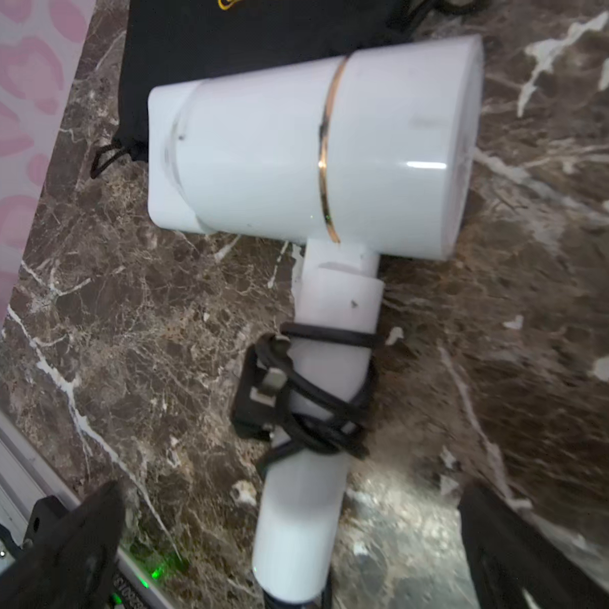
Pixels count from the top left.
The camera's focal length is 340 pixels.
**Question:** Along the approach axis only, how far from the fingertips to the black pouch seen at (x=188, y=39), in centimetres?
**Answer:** 22.5 cm

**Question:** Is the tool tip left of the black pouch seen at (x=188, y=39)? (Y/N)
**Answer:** N

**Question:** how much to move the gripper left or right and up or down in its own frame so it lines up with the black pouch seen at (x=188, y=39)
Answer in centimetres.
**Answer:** 7.4 cm to the left, then 13.7 cm up

